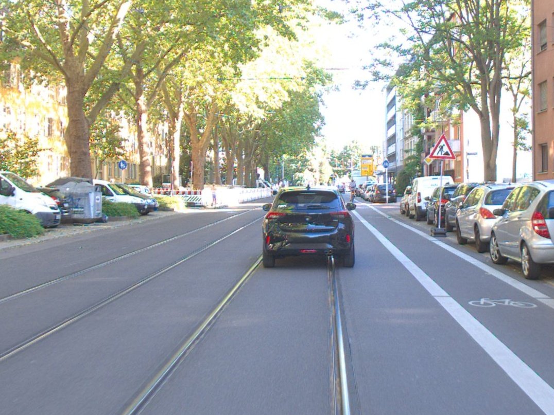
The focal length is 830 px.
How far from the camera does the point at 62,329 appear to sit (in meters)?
9.20

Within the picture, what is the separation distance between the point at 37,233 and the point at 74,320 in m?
16.7

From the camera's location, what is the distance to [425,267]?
49.9 ft

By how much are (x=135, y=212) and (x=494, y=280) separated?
27.5 metres

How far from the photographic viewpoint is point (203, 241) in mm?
22317

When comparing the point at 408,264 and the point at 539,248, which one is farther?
the point at 408,264

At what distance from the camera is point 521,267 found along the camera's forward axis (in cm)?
1545

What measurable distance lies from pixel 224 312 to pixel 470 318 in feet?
9.70

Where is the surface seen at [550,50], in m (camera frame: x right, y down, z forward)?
(13.00, -7.13, 38.50)

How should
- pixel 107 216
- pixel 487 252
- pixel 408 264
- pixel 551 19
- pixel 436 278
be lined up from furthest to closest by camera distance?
pixel 551 19 > pixel 107 216 > pixel 487 252 > pixel 408 264 > pixel 436 278

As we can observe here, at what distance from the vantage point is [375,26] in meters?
46.4

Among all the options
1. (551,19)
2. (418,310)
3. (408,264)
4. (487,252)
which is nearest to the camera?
(418,310)

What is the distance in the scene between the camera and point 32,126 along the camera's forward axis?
210 feet

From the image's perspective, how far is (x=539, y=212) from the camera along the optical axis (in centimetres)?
1357

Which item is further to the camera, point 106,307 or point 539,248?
point 539,248

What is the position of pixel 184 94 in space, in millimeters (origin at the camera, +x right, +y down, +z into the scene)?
(-6619, -7671, 59882)

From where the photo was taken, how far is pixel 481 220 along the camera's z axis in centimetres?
1894

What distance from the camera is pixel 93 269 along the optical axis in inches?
618

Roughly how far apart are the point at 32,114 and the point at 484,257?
52510mm

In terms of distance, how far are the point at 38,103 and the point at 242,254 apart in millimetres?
51315

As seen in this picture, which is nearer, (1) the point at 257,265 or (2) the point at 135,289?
(2) the point at 135,289

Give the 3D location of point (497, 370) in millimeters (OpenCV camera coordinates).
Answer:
(1844, 1301, 6869)

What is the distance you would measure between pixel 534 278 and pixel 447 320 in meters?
4.81
